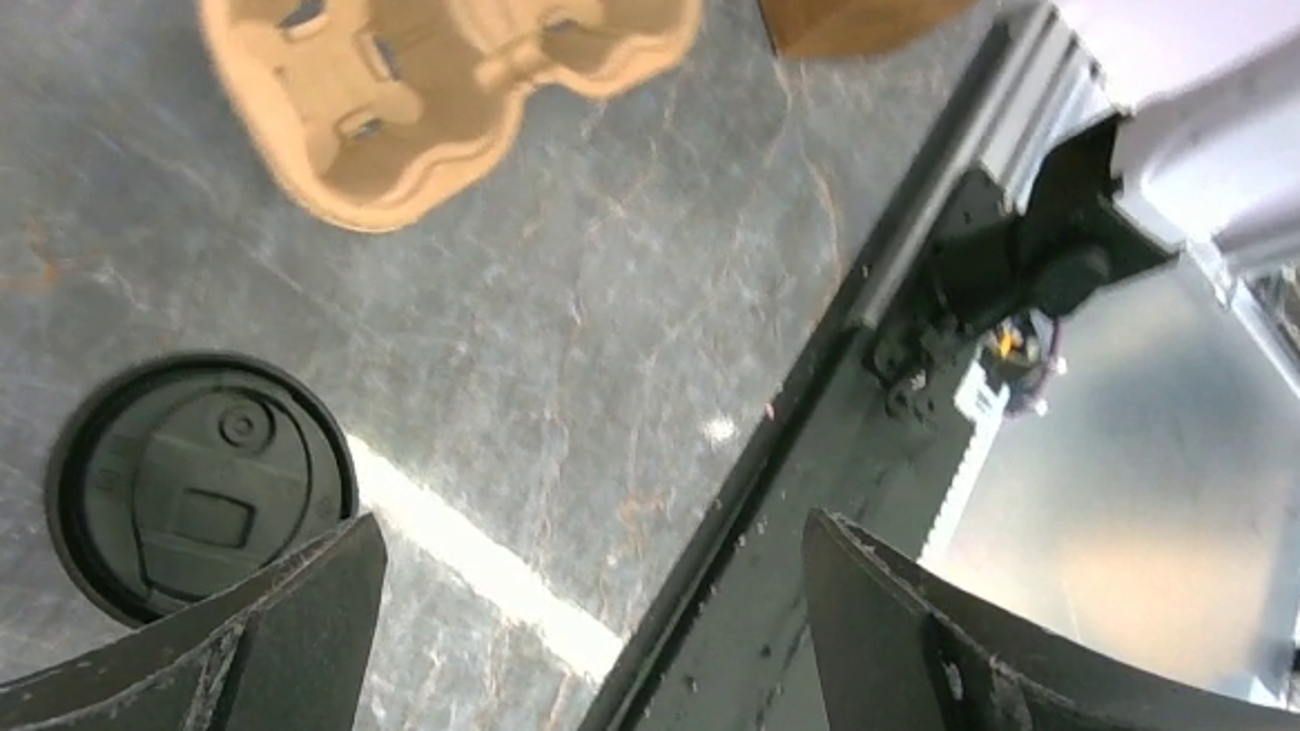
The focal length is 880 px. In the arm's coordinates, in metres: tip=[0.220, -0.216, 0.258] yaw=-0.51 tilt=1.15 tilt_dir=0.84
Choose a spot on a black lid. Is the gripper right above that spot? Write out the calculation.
Black lid: at (201, 489)
Where the gripper would land: (331, 584)
Offset right in the image: about -0.057 m
Offset up in the image: about 0.022 m
Image right, in the arm's axes = (cos(yaw), sin(yaw)) = (cos(-0.51), sin(-0.51)) = (0.873, -0.488)
Image up, in the arm's axes = (-sin(yaw), cos(yaw)) = (0.488, 0.873)
Move = offset right * image right + offset up * image up = -0.057 * (0.873, -0.488) + 0.022 * (0.488, 0.873) = (-0.039, 0.047) m
Goal = tip + move = (0.220, -0.216) + (-0.039, 0.047) = (0.181, -0.169) m
Distance to move = sqrt((-0.039)^2 + 0.047^2) = 0.061 m
Lined up (within 0.02 m)? 0.061 >= 0.02, so no
